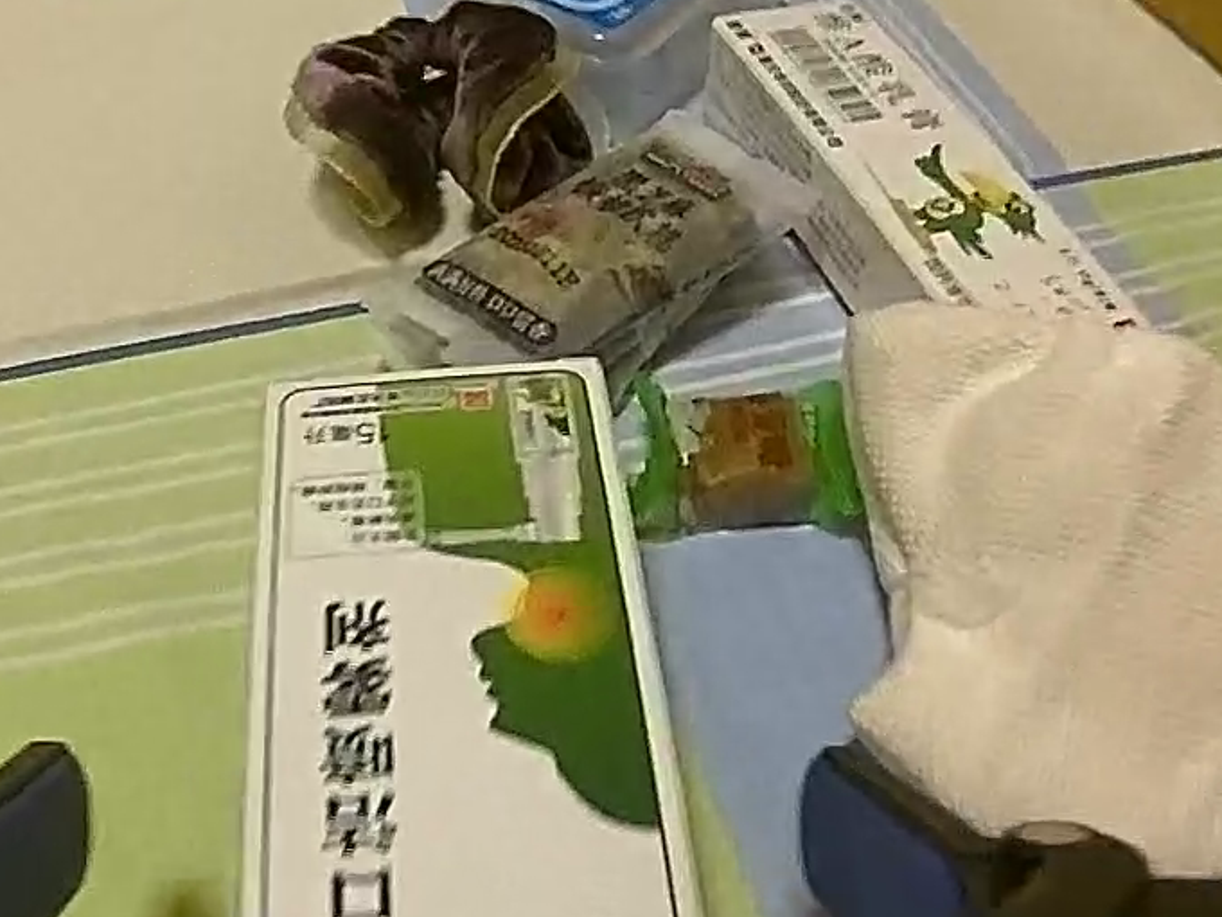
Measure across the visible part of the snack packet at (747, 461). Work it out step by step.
Physical size ≈ 2.4 cm
Edges: (747, 394), (747, 527)
Size in pixels = 527 − 394 = 133 px
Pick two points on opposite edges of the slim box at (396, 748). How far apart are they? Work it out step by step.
Physical size ≈ 5.6 cm
Edges: (248, 757), (671, 732)
Size in pixels = √((671 − 248)² + (757 − 732)²) = 424 px
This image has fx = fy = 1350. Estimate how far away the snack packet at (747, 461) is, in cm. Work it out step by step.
Distance = focal length × physical size / size in pixels = 1350 × 2.4 / 133 = 24.4 cm
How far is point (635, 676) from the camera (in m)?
0.179
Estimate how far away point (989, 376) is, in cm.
19.5
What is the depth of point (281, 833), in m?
0.164
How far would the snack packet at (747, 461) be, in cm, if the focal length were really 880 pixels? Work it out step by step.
Distance = focal length × physical size / size in pixels = 880 × 2.4 / 133 = 15.9 cm
